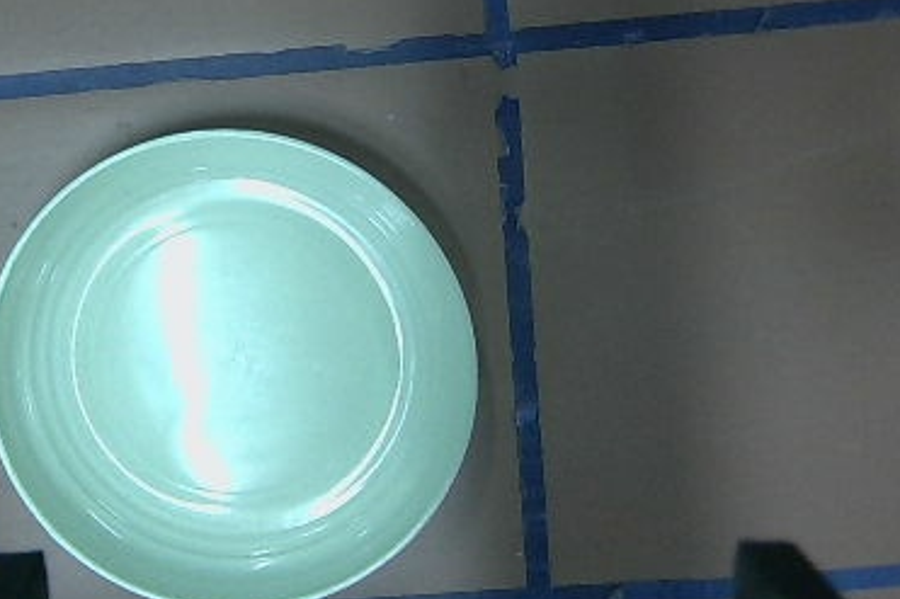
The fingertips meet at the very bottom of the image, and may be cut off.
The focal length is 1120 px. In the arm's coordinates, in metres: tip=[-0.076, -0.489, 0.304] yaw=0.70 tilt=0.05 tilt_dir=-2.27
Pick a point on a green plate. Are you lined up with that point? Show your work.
Green plate: at (234, 367)
Where the gripper would land: (364, 222)
Error right in the picture ≈ -0.056 m
Error up in the picture ≈ -0.064 m
Picture right, in the arm's axes = (cos(yaw), sin(yaw)) = (cos(0.70), sin(0.70)) = (0.765, 0.644)
Picture up, in the arm's axes = (-sin(yaw), cos(yaw)) = (-0.644, 0.765)
Move = error right · picture right + error up · picture up = -0.056 · (0.765, 0.644) + (-0.064) · (-0.644, 0.765) = (-0.002, -0.085) m
New position = tip + move = (-0.076, -0.489) + (-0.002, -0.085) = (-0.078, -0.574) m
Distance to move = √((-0.002)² + (-0.085)²) = 0.085 m
Lined up (within 0.02 m)? 0.085 ≥ 0.02, so no
